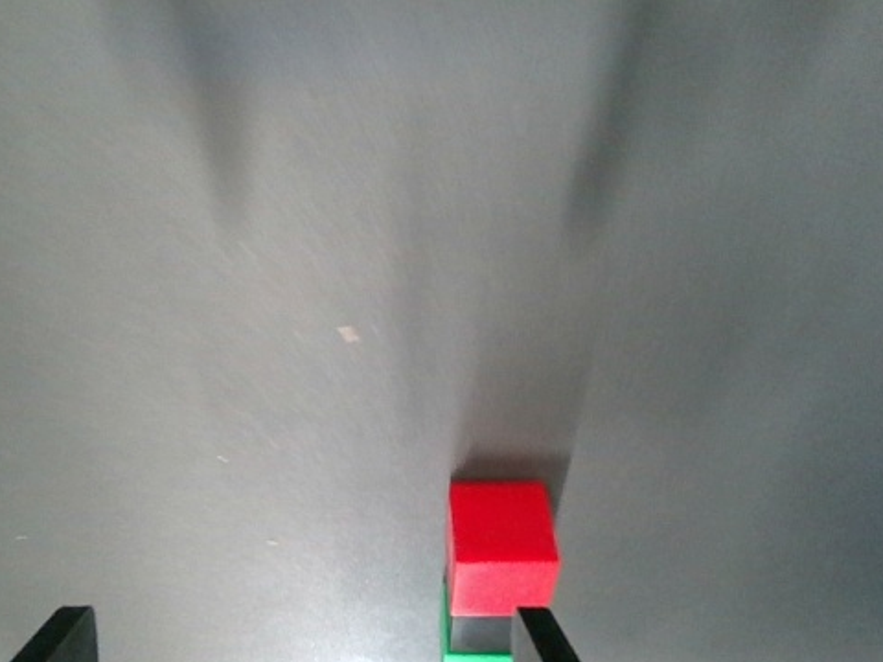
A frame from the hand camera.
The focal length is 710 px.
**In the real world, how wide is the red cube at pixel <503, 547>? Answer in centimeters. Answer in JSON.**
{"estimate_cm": 3.5}

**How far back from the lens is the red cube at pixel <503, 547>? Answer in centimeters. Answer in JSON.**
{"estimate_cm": 23.5}

